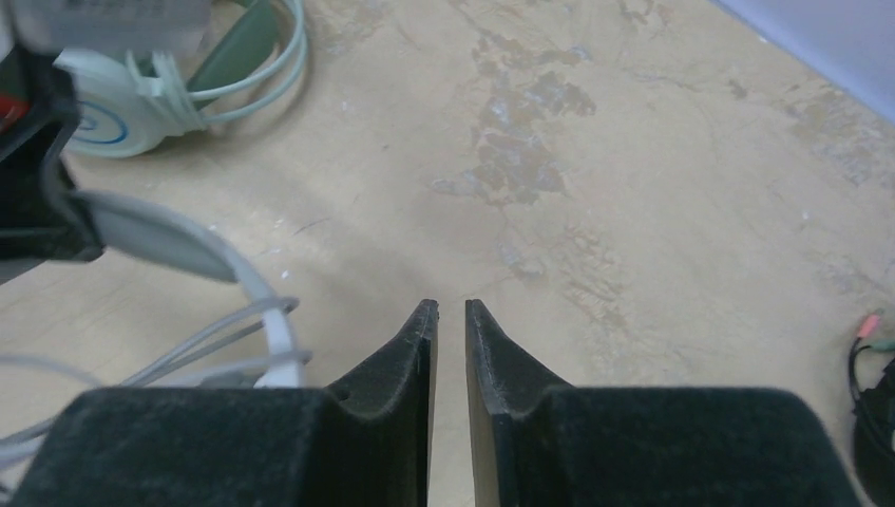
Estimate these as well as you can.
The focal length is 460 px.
Based on the image, should the gripper go left or right to retreat from the ear cushion at x=122, y=129?
[A] right
[B] left
Answer:
A
Tell me: which way should the gripper move sideways to line up with the white-and-grey headset at x=140, y=105, left or right?
[A] right
[B] left
Answer:
B
